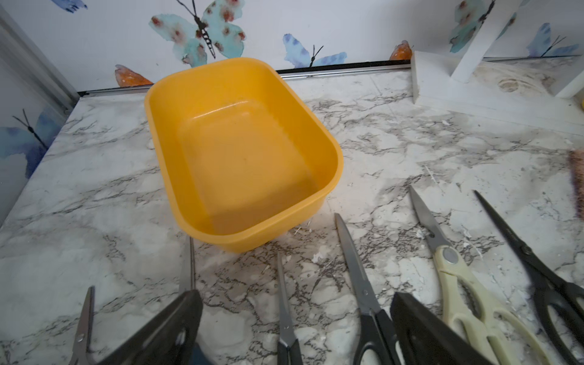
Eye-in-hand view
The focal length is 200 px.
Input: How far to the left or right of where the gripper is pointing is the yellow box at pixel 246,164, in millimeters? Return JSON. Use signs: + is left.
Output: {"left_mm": 65}
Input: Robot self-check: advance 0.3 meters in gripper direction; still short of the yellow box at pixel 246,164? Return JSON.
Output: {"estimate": false}
